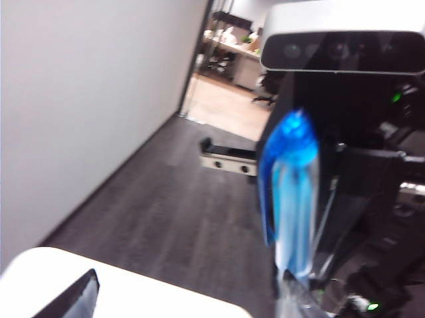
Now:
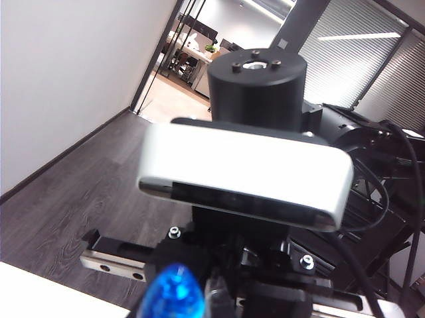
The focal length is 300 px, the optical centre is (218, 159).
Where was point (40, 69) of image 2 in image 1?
[93, 89]
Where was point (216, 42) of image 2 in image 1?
[251, 32]
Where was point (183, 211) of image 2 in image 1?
[240, 203]
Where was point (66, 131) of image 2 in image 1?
[123, 141]
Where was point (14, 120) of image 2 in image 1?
[79, 138]
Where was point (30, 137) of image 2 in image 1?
[94, 151]
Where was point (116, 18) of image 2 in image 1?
[153, 29]
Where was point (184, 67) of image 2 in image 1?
[223, 64]
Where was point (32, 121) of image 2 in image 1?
[93, 136]
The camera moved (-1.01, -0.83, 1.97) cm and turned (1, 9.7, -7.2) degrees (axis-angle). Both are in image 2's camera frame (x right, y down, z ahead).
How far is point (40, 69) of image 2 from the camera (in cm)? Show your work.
Match in image 1: (93, 89)
Lens distortion: small
Corrected for the turn = (93, 89) rotated by (-1, -9.7, 7.2) degrees = (40, 69)
Disparity in x = 40 - 40 = 0 px, too small to triangulate
Estimated depth ≈ 134.3 cm
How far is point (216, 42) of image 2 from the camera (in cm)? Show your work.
Match in image 1: (251, 32)
Lens distortion: small
Corrected for the turn = (251, 32) rotated by (-1, -9.7, 7.2) degrees = (215, 41)
Disparity in x = 215 - 216 = -1 px, too small to triangulate
Estimated depth ≈ 432.8 cm
